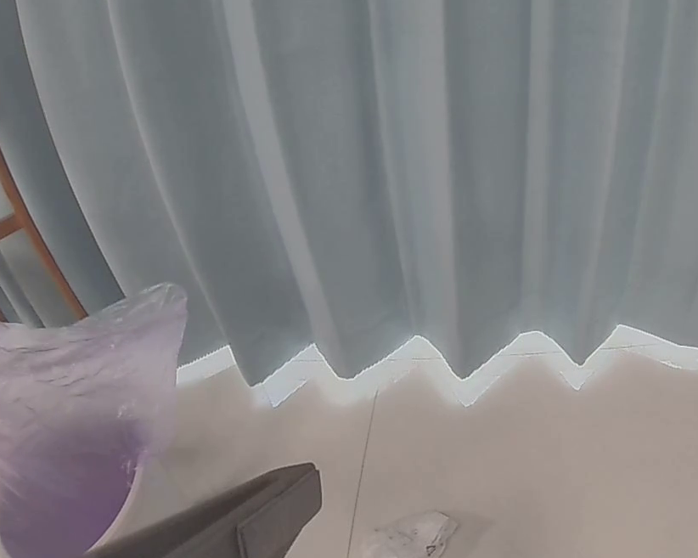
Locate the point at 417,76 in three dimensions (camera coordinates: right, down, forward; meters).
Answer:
(0.064, -0.223, 0.463)

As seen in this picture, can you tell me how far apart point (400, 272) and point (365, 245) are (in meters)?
0.092

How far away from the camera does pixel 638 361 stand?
643 mm

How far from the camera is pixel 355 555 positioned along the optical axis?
559 millimetres

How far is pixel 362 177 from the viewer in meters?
0.617

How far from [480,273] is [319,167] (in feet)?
0.886

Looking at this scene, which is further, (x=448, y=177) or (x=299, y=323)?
(x=299, y=323)

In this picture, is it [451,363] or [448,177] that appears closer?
[448,177]

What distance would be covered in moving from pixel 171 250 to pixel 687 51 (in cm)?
85.3

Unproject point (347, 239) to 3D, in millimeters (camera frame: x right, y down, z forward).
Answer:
(-3, -55, 648)

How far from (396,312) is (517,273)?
217 millimetres

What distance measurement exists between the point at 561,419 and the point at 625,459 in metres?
0.119

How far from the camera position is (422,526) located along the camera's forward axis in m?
0.519

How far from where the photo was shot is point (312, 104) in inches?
21.17

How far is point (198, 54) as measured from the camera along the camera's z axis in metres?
0.565

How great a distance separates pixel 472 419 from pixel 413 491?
148 mm

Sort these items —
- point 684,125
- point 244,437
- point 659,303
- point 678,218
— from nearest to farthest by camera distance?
point 684,125 < point 678,218 < point 659,303 < point 244,437

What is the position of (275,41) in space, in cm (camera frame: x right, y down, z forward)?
(-9.7, -26.0, 48.1)

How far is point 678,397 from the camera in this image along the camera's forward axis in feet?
1.844

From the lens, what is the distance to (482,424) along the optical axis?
2.168 ft

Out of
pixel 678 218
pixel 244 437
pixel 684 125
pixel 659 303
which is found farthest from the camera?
pixel 244 437

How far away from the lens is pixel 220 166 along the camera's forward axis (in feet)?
2.120

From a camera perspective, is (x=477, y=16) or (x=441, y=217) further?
(x=441, y=217)
